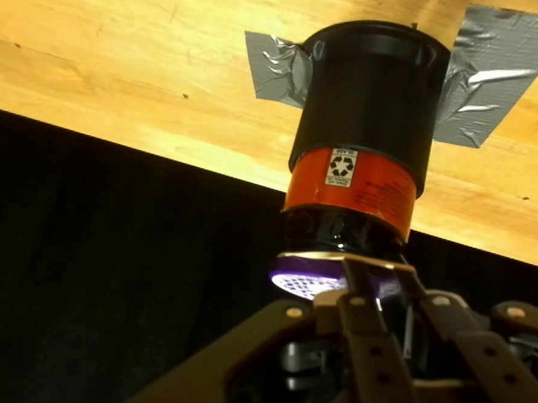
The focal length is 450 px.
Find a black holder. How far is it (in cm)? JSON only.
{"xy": [369, 102], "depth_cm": 23.1}
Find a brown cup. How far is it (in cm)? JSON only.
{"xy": [348, 196], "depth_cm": 21.9}
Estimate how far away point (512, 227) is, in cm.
43.5
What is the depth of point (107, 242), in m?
0.667
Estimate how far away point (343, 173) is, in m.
0.223
